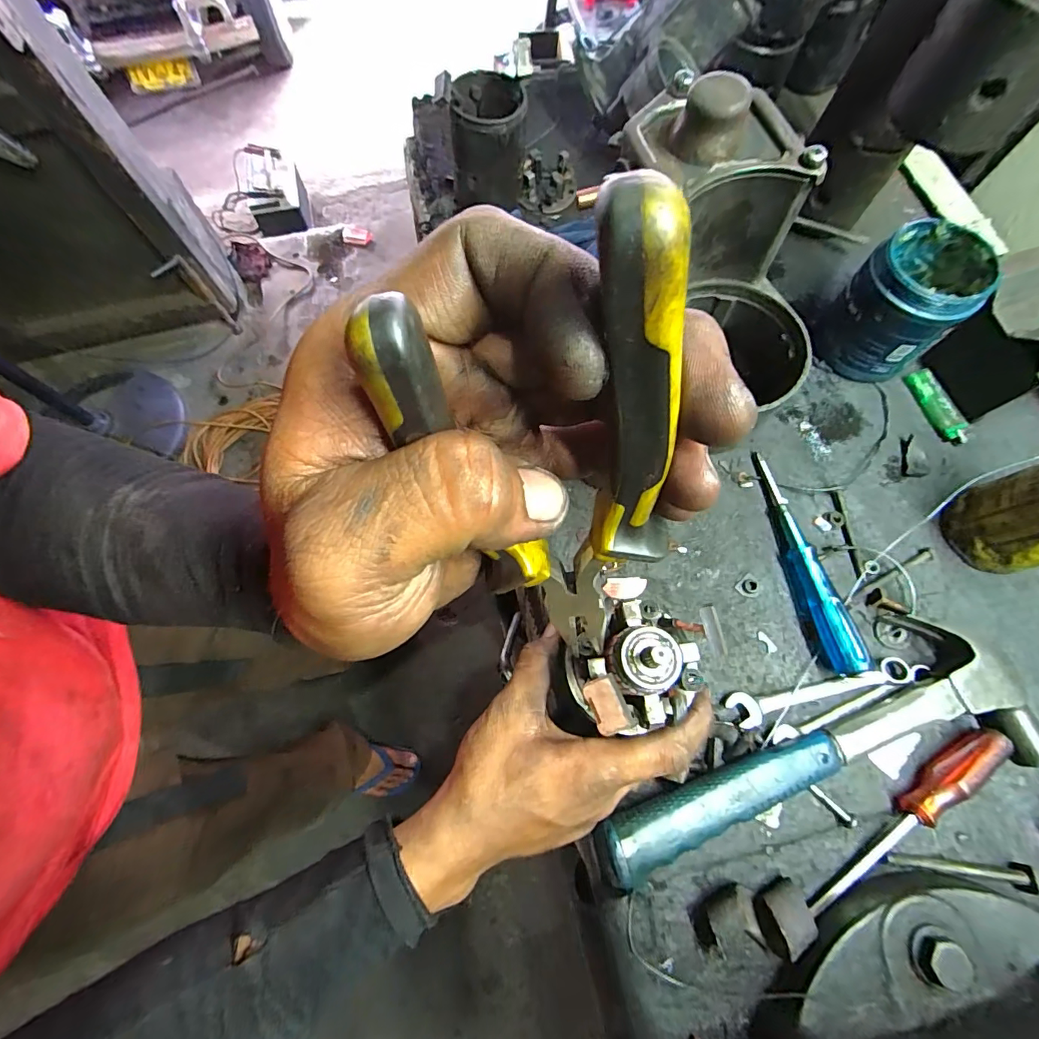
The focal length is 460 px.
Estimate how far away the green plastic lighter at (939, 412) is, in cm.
43.7
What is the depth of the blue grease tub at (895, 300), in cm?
41.9
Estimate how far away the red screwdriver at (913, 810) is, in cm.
32.5
